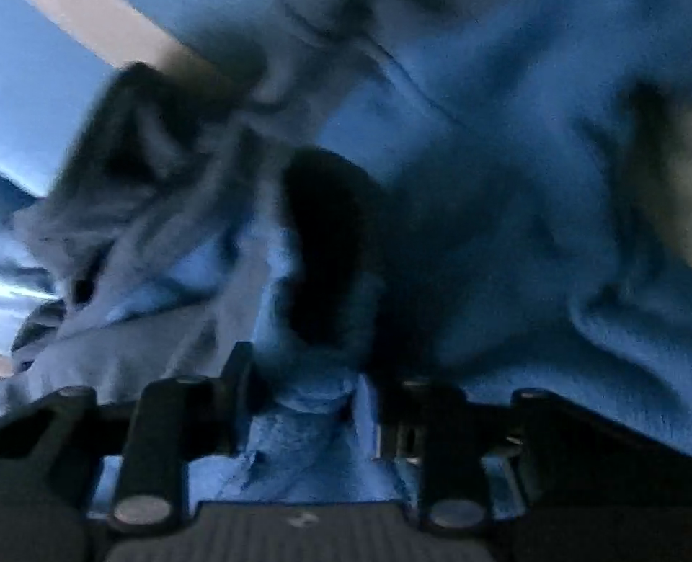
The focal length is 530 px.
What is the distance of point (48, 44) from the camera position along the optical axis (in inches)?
11.98

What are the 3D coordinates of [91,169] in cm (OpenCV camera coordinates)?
(-15.5, -6.6, 29.5)

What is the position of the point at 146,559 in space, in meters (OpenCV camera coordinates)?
(-0.020, 0.030, 0.049)

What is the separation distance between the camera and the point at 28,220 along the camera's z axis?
0.332 metres

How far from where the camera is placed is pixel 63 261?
370 millimetres

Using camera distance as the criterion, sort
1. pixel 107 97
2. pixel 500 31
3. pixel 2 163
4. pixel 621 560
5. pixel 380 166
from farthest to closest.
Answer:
pixel 2 163
pixel 107 97
pixel 380 166
pixel 500 31
pixel 621 560

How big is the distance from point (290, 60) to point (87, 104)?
0.576ft

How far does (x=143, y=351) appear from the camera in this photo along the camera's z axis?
0.286 metres

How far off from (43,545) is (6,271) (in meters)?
0.457

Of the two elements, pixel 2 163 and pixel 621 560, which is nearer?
pixel 621 560

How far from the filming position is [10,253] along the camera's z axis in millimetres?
407

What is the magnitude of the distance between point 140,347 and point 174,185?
10.1cm

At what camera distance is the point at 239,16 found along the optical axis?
31.2 cm

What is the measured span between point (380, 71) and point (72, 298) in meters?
0.304

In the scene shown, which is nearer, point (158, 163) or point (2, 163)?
point (158, 163)

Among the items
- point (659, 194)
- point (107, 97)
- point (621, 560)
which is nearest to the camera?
point (621, 560)

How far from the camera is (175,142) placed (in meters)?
0.301

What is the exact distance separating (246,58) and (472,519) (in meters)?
0.334

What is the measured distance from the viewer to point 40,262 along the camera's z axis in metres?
0.386

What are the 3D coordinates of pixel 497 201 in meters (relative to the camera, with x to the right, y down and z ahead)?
(0.056, -0.029, 0.192)

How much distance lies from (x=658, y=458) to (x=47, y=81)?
0.402m

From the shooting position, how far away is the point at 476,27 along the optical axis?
0.707 feet

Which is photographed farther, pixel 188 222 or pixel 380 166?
pixel 188 222
